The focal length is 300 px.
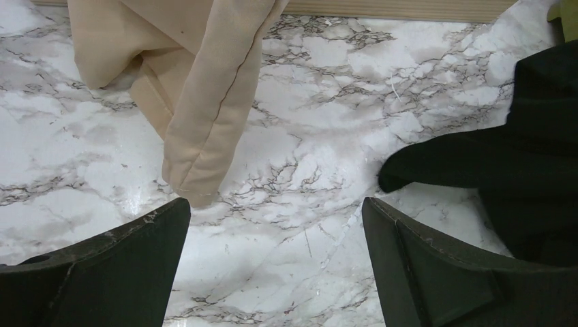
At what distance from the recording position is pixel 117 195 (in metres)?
0.284

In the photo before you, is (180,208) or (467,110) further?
(467,110)

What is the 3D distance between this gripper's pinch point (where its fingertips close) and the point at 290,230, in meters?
0.168

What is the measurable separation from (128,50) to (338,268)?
0.959 ft

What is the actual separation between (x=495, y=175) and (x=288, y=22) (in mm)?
284

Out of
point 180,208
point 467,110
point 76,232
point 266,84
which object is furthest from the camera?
point 467,110

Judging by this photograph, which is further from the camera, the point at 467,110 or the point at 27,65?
the point at 467,110

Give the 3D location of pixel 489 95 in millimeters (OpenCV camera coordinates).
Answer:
(269, -98, 398)

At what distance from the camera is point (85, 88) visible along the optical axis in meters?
0.297

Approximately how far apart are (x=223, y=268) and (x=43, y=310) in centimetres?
24.2

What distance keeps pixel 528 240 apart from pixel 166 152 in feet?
1.293

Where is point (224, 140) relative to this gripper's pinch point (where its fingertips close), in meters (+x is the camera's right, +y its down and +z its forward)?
(-0.042, -0.038, 0.066)

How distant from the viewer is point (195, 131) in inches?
8.17

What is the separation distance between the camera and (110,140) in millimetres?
292

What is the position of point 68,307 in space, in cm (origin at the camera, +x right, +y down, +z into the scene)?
(-5.0, 3.2, 6.6)

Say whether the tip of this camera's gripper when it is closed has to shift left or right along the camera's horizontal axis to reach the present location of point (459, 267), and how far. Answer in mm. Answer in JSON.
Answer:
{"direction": "right", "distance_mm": 45}

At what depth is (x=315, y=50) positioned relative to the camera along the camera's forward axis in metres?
0.358

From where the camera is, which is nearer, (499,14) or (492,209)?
(492,209)

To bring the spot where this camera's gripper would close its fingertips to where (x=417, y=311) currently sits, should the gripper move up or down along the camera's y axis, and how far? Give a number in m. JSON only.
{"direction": "down", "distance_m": 0.024}

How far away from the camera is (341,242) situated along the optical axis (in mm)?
318

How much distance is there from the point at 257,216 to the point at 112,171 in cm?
14.9

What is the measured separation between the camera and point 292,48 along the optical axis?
352mm

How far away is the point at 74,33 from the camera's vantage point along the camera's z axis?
0.247 meters

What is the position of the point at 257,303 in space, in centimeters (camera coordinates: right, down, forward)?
(-3.4, 13.5, 29.0)

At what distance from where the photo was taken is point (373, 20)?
15.10 inches

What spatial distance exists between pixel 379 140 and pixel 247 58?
0.237 m

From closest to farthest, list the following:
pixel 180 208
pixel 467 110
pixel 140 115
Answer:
pixel 180 208
pixel 140 115
pixel 467 110
